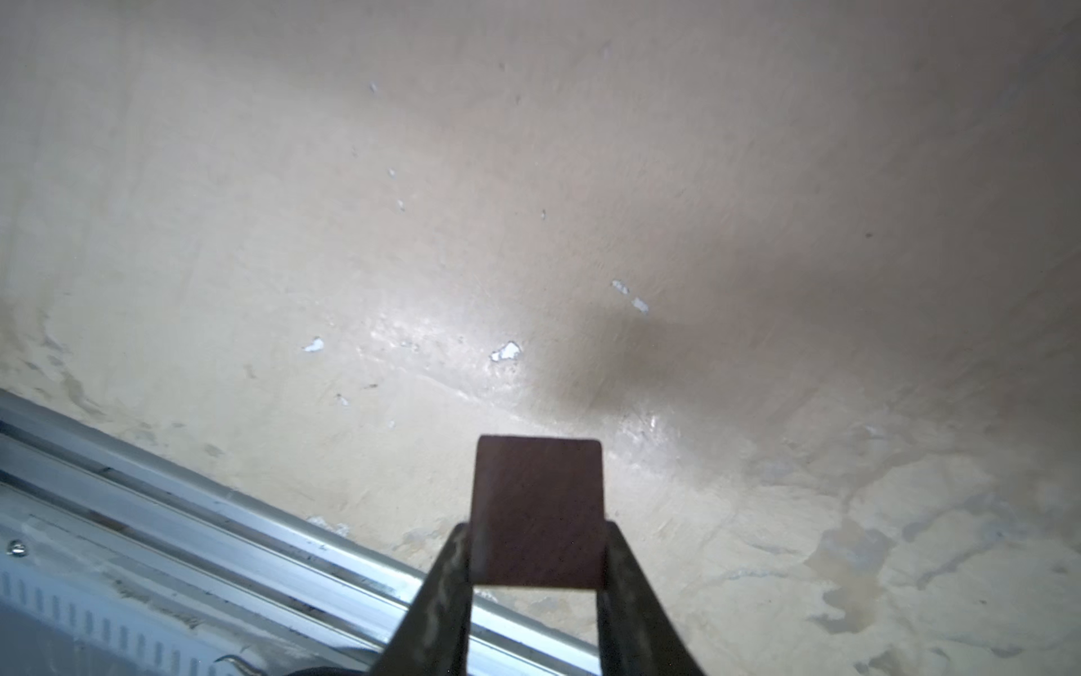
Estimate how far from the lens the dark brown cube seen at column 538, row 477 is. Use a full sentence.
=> The range from the camera to the dark brown cube seen at column 538, row 477 is 8.7 cm.
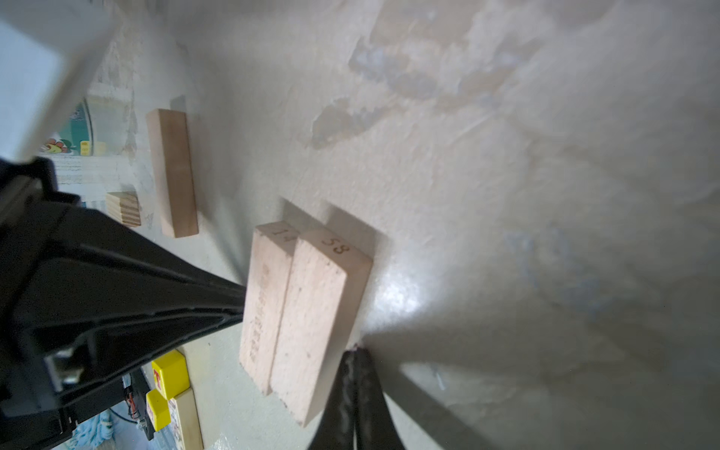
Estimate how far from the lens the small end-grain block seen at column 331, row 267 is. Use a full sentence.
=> The range from the camera to the small end-grain block seen at column 331, row 267 is 8.2 cm.
